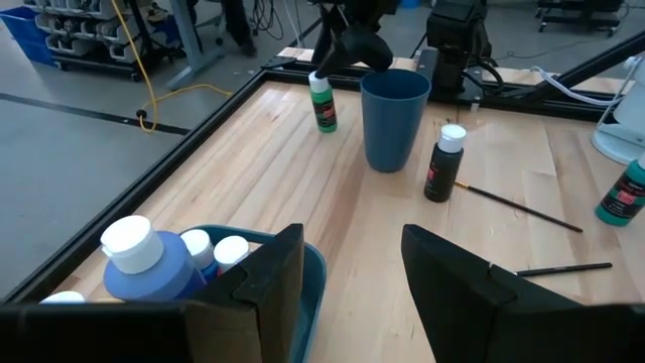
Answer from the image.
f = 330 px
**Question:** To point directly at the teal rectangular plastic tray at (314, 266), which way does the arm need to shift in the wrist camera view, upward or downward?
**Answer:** Down

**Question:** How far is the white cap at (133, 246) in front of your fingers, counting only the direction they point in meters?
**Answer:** 0.058 meters

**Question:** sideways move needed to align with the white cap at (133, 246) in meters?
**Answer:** Left by 0.115 meters

